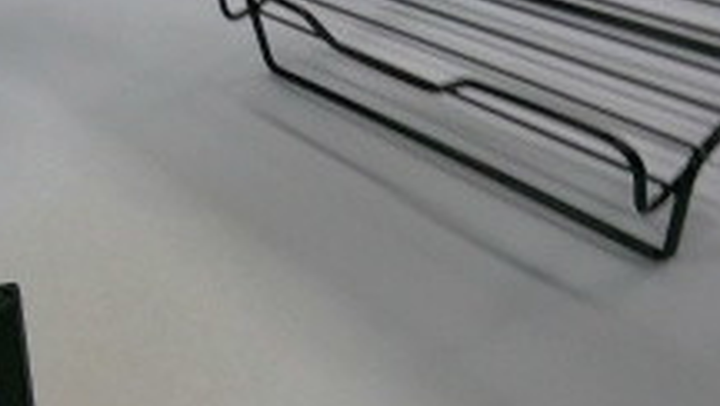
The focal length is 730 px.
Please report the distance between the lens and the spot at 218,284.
25.3 centimeters

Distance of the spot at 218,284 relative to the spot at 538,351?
11.1 centimeters

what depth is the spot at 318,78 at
33.3 centimeters

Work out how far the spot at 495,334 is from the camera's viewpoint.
22.1 centimeters

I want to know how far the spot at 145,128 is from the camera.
33.0 centimeters

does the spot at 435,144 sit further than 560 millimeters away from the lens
No

